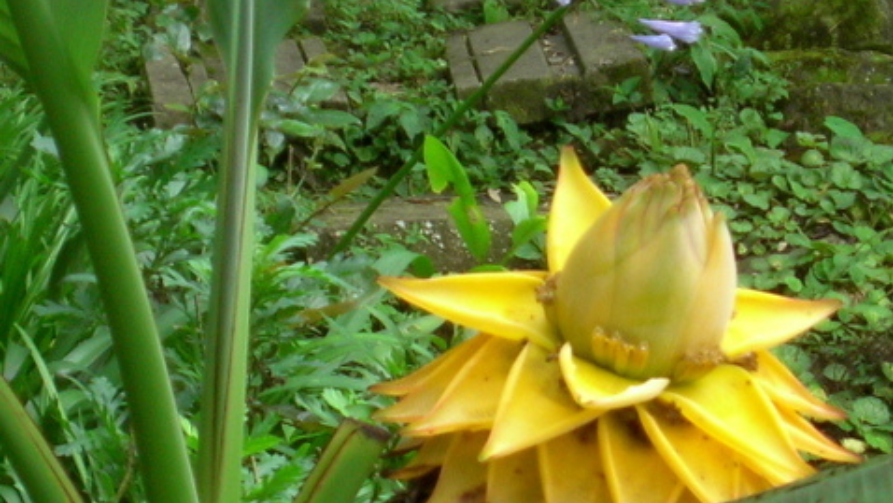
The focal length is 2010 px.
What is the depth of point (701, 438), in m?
1.142
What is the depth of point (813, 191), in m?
2.824
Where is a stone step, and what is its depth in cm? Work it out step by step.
Position in the image: (552, 68)
Opposite edges: (449, 64), (649, 71)
Span in pixels = sqrt((649 - 449)^2 + (71 - 64)^2) = 200 px
True span ≈ 30.5 cm
Distance from the camera = focal length * true span / span in pixels = 2010 * 30.5 / 200 = 306.5 cm
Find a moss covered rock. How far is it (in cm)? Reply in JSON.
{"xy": [849, 88], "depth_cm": 308.5}
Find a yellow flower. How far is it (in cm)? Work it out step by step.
Position in the image: (611, 374)
Opposite edges: (387, 419), (836, 307)
Span in pixels = sqrt((836 - 387)^2 + (419 - 307)^2) = 463 px
True span ≈ 26.3 cm
Distance from the camera = focal length * true span / span in pixels = 2010 * 26.3 / 463 = 114.2 cm
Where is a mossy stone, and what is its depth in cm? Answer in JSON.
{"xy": [832, 19], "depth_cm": 329.5}
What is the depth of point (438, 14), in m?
3.361
